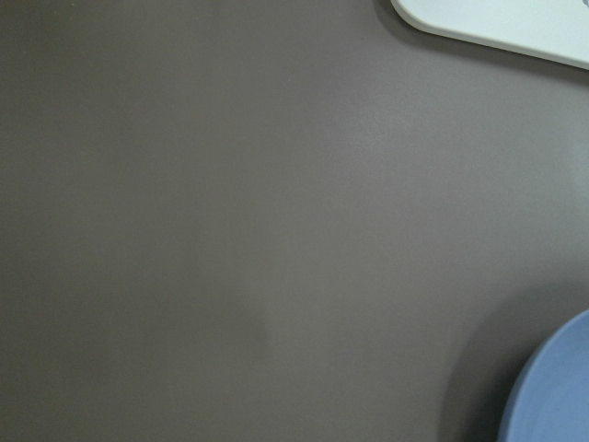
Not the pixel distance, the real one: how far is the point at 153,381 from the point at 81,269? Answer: About 6.8cm
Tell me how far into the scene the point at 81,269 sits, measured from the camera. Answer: About 21.9cm
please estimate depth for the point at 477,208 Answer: About 28.7cm
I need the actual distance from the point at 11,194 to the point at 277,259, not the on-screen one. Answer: About 14.3cm
